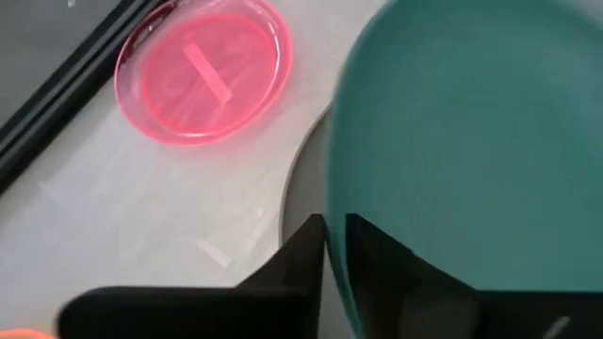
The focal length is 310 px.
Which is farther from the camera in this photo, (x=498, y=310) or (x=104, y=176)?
(x=104, y=176)

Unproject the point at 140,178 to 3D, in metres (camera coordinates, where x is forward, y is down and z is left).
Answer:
(0.247, 0.005, 0.133)

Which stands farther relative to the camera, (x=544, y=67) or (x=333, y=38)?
(x=333, y=38)

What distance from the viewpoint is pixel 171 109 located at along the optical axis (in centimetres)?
25.9

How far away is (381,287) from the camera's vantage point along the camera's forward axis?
69 mm

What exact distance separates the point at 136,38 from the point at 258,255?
235mm

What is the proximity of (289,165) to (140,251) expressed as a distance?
0.131m

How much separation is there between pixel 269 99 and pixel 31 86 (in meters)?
0.242

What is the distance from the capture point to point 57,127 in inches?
10.68

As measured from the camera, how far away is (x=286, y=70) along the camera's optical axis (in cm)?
25.6

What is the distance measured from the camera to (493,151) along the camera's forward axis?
12.2 centimetres

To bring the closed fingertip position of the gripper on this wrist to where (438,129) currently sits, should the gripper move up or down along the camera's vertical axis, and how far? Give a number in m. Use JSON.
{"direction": "up", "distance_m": 0.037}

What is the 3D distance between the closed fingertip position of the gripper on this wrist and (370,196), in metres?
0.018

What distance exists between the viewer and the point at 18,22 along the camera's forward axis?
0.326m

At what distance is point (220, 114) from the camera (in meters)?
0.253

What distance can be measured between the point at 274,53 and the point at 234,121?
7.1 cm

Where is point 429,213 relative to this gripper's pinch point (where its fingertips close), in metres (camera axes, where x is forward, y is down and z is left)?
(0.004, -0.004, -0.037)

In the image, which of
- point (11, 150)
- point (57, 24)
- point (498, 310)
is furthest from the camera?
point (57, 24)

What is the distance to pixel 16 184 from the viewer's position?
260 millimetres

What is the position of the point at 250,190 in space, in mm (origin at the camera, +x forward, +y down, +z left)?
(232, 14, 41)

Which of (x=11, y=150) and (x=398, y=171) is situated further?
(x=11, y=150)

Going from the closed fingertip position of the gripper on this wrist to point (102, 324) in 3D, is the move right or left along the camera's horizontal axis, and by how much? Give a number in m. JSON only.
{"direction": "left", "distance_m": 0.034}

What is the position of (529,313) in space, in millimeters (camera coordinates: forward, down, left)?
(35, 16, -26)

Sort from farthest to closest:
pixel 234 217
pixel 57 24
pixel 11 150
pixel 57 24 > pixel 11 150 > pixel 234 217

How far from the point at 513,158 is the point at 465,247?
0.139 ft

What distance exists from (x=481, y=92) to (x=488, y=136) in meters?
0.020

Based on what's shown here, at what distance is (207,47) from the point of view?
27.4 cm
